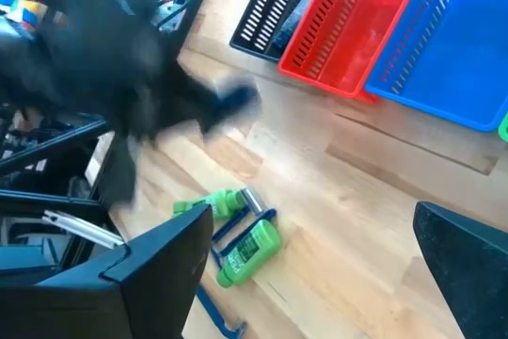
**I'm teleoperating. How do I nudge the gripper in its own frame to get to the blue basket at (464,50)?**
right by 15 cm; up by 6 cm; forward by 20 cm

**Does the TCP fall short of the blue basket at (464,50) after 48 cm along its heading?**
no

